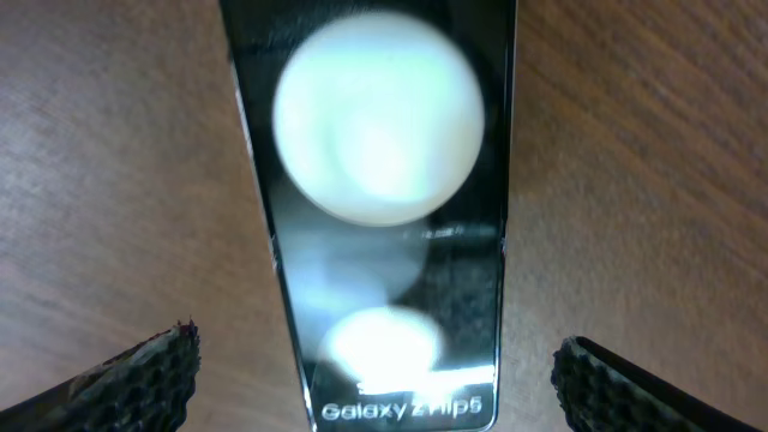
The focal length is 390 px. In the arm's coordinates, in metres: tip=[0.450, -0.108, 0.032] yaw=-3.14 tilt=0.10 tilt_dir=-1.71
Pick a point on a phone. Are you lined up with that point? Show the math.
Phone: at (390, 262)
Where the gripper would land: (379, 286)
Gap right in the image ~ 0.004 m
Gap up in the image ~ 0.009 m
Image right, in the arm's axes = (cos(yaw), sin(yaw)) = (cos(-3.14), sin(-3.14)) = (-1.000, -0.002)
Image up, in the arm's axes = (-sin(yaw), cos(yaw)) = (0.002, -1.000)
Move = gap right * image right + gap up * image up = 0.004 * (-1.000, -0.002) + 0.009 * (0.002, -1.000) = (-0.004, -0.009) m
New position = tip + move = (0.450, -0.108) + (-0.004, -0.009) = (0.446, -0.117) m
Distance to move = sqrt((-0.004)**2 + (-0.009)**2) = 0.010 m
Lined up (within 0.02 m)? 0.010 < 0.02, so yes
